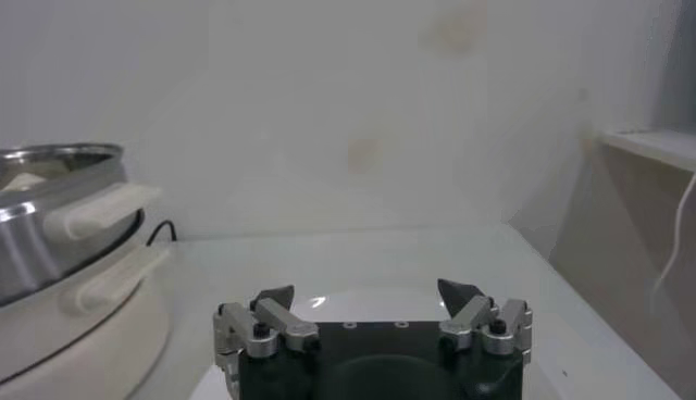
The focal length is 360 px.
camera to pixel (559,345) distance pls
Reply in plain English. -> That's 374 mm.
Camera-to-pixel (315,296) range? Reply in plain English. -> I'd estimate 482 mm.
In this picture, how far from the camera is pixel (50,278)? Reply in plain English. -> Somewhere near 268 mm.
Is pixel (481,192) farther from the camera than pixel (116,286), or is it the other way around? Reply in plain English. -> Pixel (481,192) sits farther back.
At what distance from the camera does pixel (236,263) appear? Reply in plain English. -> Roughly 575 mm from the viewpoint.
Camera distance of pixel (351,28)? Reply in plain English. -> The camera is 522 mm from pixel (351,28).
